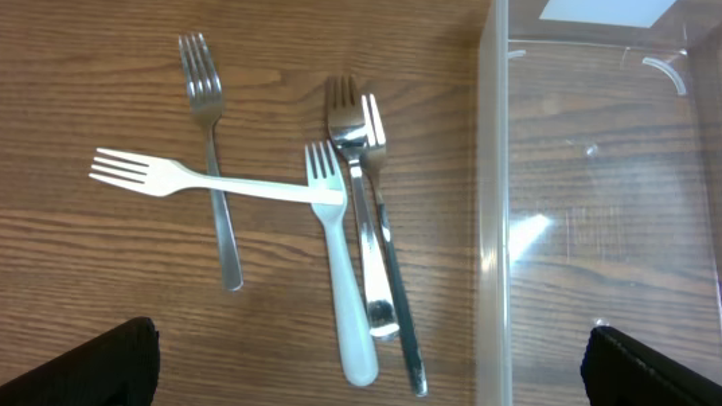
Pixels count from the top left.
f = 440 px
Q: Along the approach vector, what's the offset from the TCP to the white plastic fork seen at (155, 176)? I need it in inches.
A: Roughly 8.1 in.
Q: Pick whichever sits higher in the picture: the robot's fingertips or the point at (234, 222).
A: The point at (234, 222).
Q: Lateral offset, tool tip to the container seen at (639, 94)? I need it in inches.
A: 7.8 in to the right.
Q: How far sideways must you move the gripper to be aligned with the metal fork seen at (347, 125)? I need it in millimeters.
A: 18 mm to the left.
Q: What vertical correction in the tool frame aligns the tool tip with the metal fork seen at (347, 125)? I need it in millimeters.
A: 25 mm down.
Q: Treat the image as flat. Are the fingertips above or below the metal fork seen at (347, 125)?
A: Below.
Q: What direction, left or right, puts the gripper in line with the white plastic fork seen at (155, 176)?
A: Left.
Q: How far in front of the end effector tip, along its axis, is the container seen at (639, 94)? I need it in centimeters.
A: Roughly 25.2 cm.
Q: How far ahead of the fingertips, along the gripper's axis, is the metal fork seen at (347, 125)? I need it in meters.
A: Roughly 0.225 m.
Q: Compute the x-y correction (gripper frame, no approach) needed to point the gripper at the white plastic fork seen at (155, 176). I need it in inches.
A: 6.0 in to the left / 2.2 in down.
